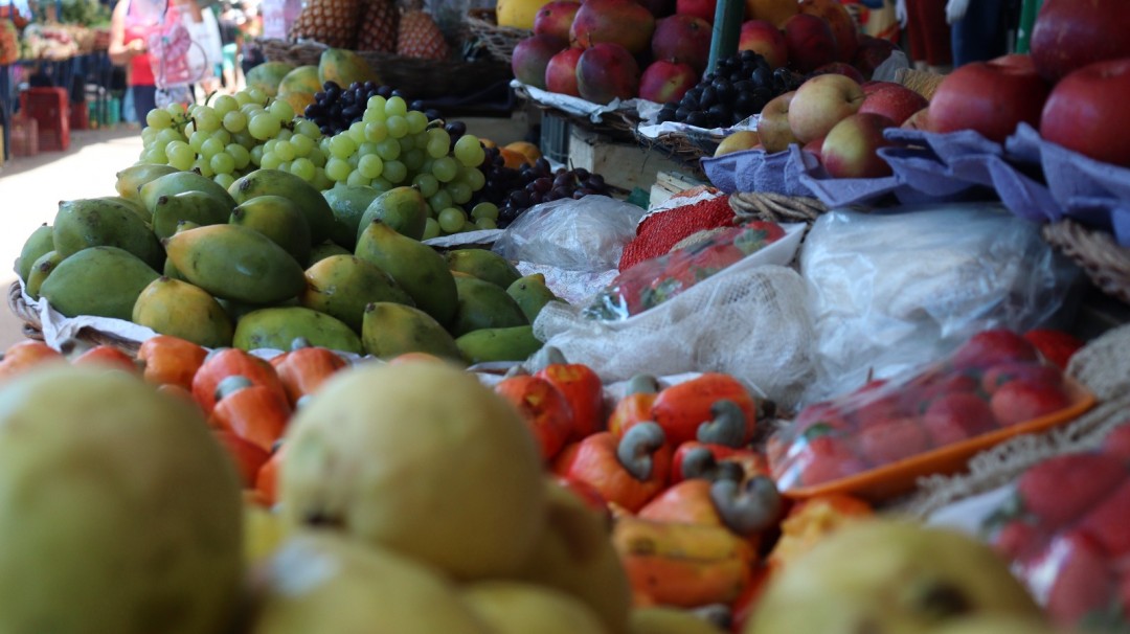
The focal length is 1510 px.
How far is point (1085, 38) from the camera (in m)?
0.894
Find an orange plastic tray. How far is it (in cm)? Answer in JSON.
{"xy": [942, 455], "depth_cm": 74.0}
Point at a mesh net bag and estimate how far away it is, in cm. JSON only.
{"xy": [703, 334], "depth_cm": 98.9}
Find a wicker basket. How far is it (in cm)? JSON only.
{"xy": [403, 70], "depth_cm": 209.7}
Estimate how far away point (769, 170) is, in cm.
111.1
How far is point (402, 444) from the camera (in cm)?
54.6
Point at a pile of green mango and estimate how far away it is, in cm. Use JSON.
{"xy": [279, 268], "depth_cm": 105.8}
